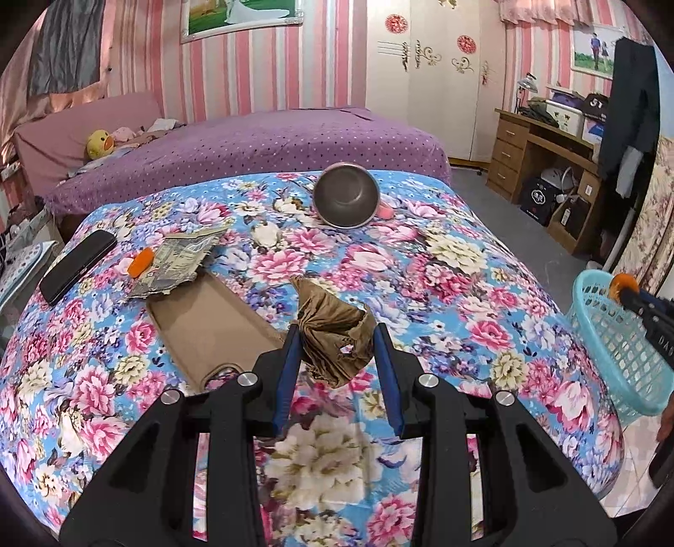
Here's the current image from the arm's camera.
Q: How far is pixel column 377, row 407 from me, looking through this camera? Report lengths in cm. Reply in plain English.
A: In this image, the depth of pixel column 377, row 407 is roughly 14.6 cm.
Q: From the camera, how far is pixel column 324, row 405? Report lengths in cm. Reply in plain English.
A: Pixel column 324, row 405 sits 14.7 cm from the camera.
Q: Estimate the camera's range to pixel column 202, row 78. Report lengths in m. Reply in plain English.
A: Measured from the camera, pixel column 202, row 78 is 1.980 m away.
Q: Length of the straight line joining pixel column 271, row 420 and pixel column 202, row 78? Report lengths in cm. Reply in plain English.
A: Measured in 3D, the distance from pixel column 271, row 420 to pixel column 202, row 78 is 318.0 cm.
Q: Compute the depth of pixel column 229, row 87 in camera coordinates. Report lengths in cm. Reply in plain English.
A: Along the camera's viewing axis, pixel column 229, row 87 is 212.3 cm out.
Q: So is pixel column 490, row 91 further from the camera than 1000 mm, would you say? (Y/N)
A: Y.
